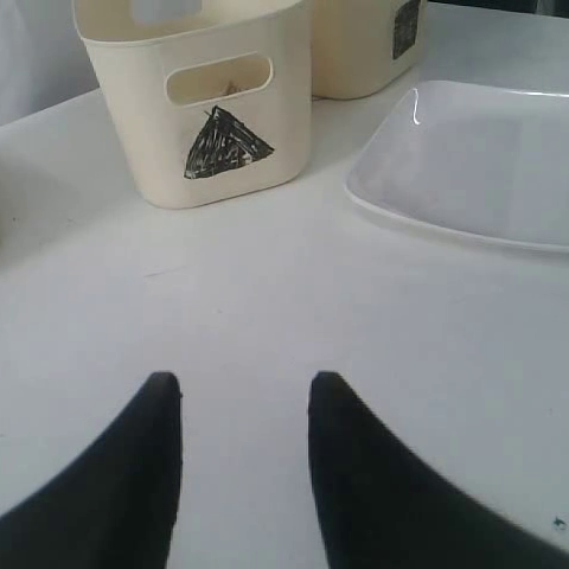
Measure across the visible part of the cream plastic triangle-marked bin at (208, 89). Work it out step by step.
Physical size ≈ 16.0 cm
Edges: (108, 104), (309, 104)
Size in the image = 309 − 108 = 201 px
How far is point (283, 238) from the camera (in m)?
0.44
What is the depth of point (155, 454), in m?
0.11
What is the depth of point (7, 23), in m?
0.72
